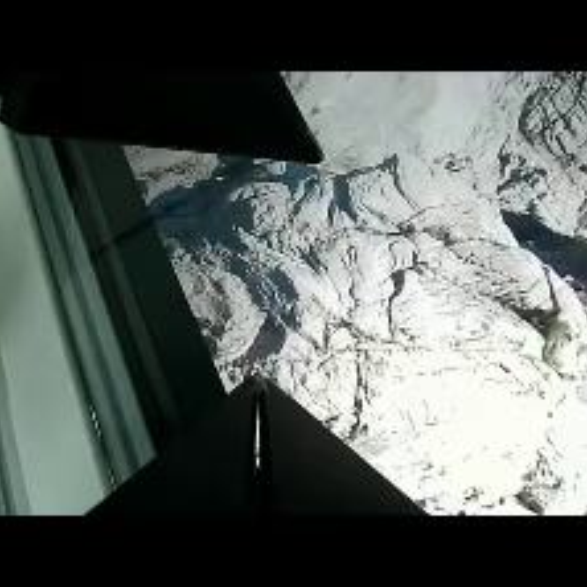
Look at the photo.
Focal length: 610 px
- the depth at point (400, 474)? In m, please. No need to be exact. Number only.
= 0.41
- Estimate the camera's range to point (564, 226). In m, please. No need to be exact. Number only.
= 0.46
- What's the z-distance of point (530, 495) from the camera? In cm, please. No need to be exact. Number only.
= 38
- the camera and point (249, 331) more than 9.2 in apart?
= Yep
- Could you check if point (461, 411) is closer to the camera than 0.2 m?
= Nope
